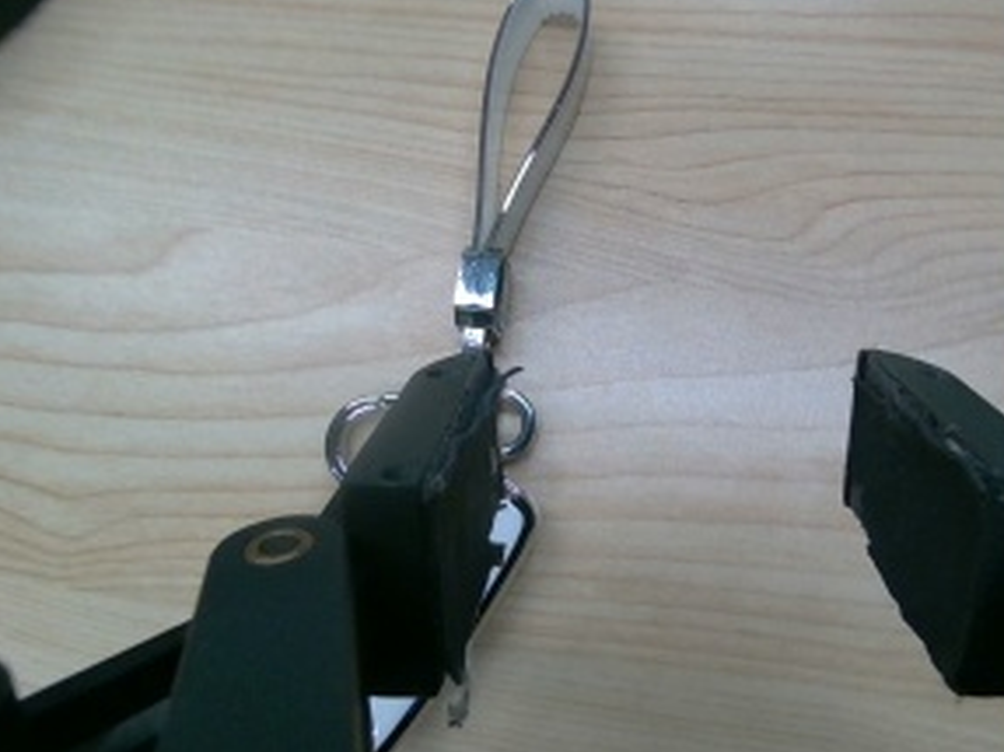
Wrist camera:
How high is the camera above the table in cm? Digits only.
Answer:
16.9
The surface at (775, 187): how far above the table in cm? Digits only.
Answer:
0.0
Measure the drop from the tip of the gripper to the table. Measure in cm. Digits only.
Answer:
5.8
